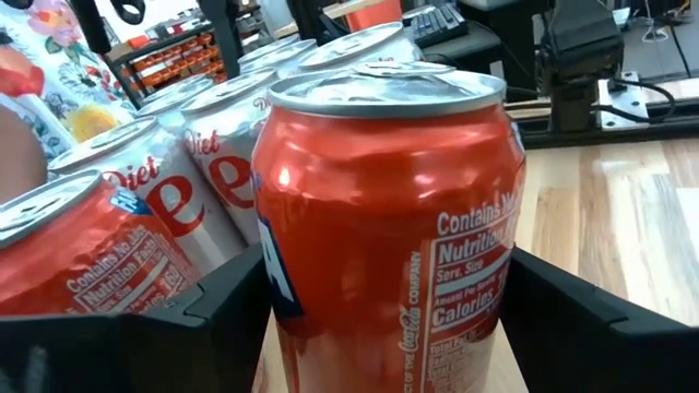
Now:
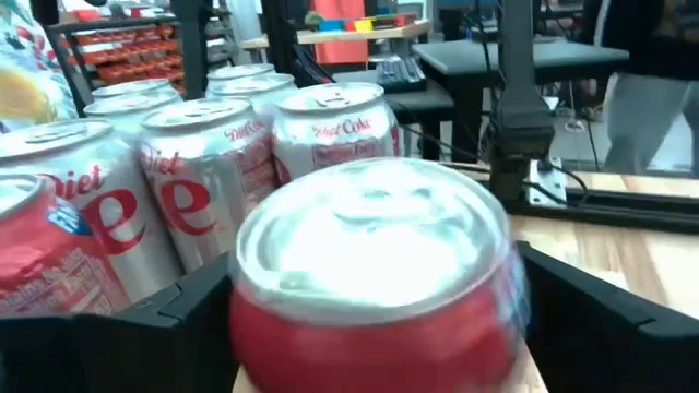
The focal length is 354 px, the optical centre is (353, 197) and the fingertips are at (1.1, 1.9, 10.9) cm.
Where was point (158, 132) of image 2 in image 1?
[195, 116]
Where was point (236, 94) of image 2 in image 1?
[261, 67]
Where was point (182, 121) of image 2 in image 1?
[213, 101]
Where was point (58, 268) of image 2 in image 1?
[126, 243]
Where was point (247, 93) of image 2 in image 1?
[272, 64]
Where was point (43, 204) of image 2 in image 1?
[103, 191]
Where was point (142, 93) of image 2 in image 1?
[182, 89]
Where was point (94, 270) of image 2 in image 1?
[159, 244]
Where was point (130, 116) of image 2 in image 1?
[174, 110]
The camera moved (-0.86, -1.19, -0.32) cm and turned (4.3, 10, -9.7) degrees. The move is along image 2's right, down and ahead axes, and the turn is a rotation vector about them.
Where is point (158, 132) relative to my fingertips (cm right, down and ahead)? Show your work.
In image 1: (195, 116)
Lens distortion: small
Without the rotation = (195, 116) rotated by (-4.3, -10, 9.7) degrees = (134, 104)
Shift in y = 104 - 132 = -28 px
Pixels from centre = 104 - 197 = -93 px
Depth = (focal length × move down - pixels from centre × move ahead) / shift = (354 × (-1.19) - (-93) × (-0.32)) / (-28) = (-421.26 - 29.76) / (-28) = -451.02 / (-28) = 16.1 cm
Right of the camera = (x - centre x) × depth / focal length = (158 - 353) × 16.1 / 354 = -8.9 cm
Down from the camera = (y - centre y) × depth / focal length = (132 - 197) × 16.1 / 354 = -3.0 cm
From the fingertips = (right, down, depth) - fingertips = (-8.9, -3.0, 16.1) - (1.1, 1.9, 10.9) = (-10.0, -4.9, 5.2) cm
Between the fingers? no
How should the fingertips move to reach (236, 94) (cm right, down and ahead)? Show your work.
In image 1: (261, 67)
Lens distortion: small
Without the rotation = (261, 67) rotated by (-4.3, -10, 9.7) degrees = (217, 71)
Shift in y = 71 - 94 = -23 px
Pixels from centre = 71 - 197 = -126 px
Depth = (focal length × move down - pixels from centre × move ahead) / shift = (354 × (-1.19) - (-126) × (-0.32)) / (-23) = (-421.26 - 40.32) / (-23) = -461.58 / (-23) = 20.1 cm
Right of the camera = (x - centre x) × depth / focal length = (236 - 353) × 20.1 / 354 = -6.6 cm
Down from the camera = (y - centre y) × depth / focal length = (94 - 197) × 20.1 / 354 = -5.8 cm
From the fingertips = (right, down, depth) - fingertips = (-6.6, -5.8, 20.1) - (1.1, 1.9, 10.9) = (-7.7, -7.7, 9.2) cm
Between the fingers? no
